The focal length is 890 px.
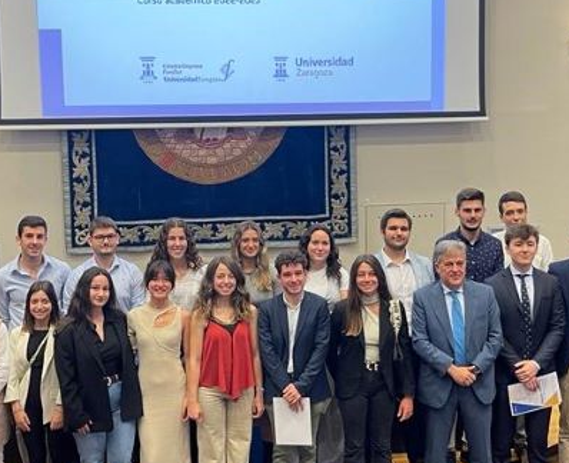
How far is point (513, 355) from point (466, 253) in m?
0.71

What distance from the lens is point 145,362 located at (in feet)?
15.4

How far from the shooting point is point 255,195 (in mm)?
6663

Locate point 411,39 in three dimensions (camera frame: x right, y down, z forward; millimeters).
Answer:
(934, -1419, 6520)

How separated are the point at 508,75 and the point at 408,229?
2.37 m

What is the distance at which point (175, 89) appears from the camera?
21.0 feet

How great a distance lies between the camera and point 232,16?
6348 mm

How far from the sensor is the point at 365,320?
4.73 meters

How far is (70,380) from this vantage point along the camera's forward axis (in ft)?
15.0

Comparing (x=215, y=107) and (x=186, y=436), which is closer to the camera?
(x=186, y=436)

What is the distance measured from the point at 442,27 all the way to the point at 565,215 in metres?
1.78

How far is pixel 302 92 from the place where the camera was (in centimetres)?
650

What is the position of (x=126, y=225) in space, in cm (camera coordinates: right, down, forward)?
(-115, -5, 657)

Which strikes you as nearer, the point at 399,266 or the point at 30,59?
the point at 399,266

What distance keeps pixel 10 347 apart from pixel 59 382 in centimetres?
34

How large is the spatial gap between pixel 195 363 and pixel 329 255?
97 cm

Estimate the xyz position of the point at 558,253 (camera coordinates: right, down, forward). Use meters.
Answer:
(2.16, 0.17, 7.01)

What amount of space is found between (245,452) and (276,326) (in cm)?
70

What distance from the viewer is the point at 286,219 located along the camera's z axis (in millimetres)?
6698

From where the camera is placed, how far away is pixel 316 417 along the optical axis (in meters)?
4.85
